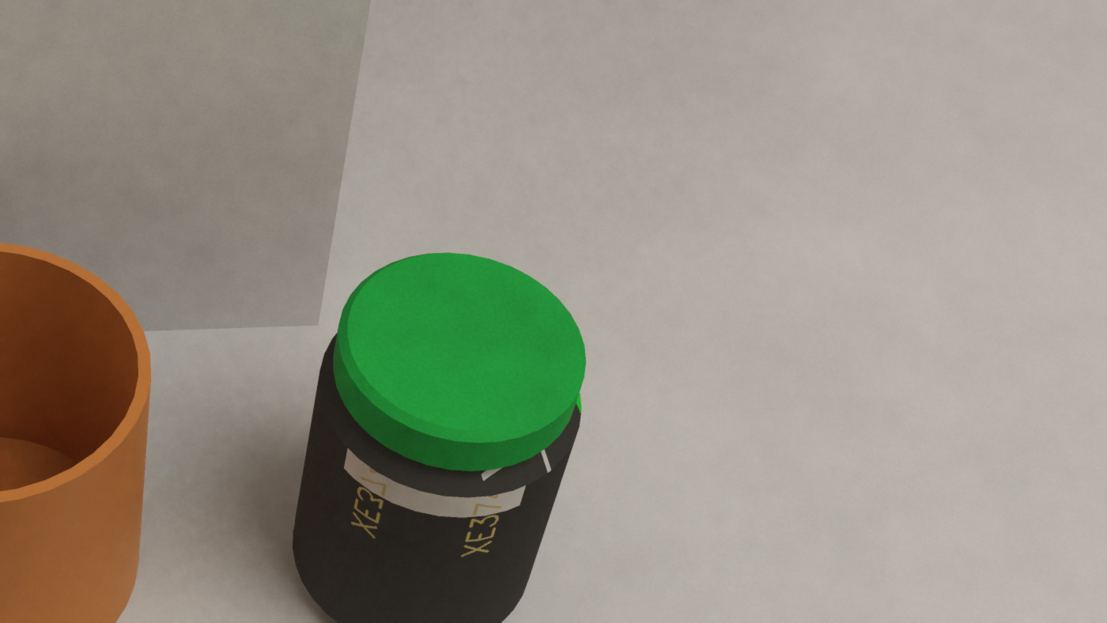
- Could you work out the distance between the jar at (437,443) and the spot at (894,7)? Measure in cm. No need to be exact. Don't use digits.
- Thirty-eight centimetres.
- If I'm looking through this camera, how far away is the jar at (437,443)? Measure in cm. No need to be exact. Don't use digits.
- Forty-four centimetres.
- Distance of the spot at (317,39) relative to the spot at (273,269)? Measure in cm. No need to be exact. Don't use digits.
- Nine centimetres.
